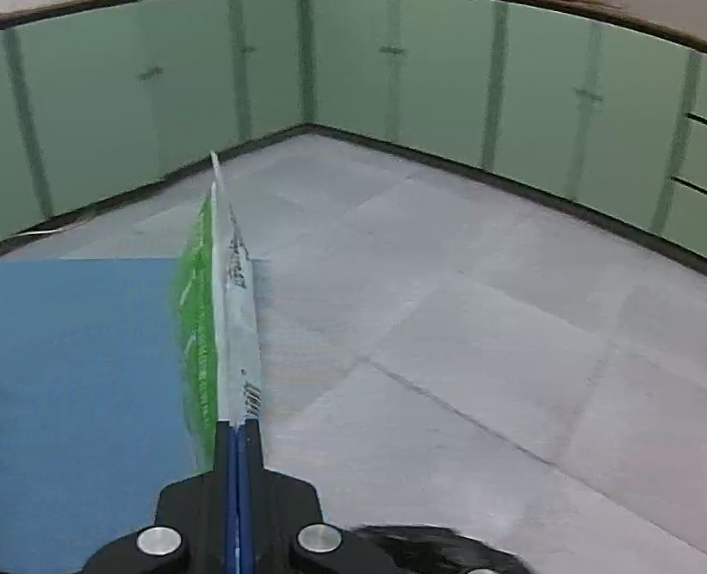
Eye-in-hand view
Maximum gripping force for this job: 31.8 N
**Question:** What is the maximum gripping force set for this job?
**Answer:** 31.8 N

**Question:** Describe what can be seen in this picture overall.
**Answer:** A black gripper with blue inner pads holds a thin plastic packet upright, seen nearly edge-on. Behind it is a pale tiled floor with a flat blue area on the left. Pale green cabinets run along the back and meet in a corner.

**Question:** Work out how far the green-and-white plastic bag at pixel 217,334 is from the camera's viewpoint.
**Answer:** 13 cm

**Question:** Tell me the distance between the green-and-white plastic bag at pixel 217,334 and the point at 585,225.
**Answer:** 201 cm

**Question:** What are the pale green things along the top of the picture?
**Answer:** They are cabinets with doors.

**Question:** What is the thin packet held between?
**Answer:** It is held between the two fingers of the gripper.

